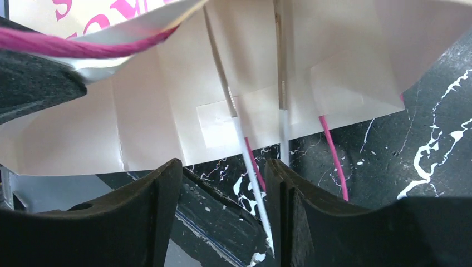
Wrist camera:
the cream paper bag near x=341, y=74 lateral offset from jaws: Right: 102 mm
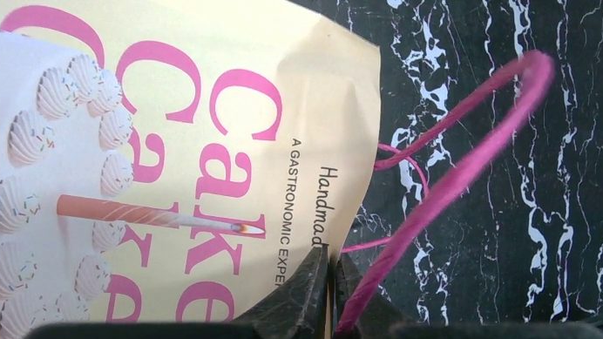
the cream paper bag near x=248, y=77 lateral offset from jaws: Left: 37 mm
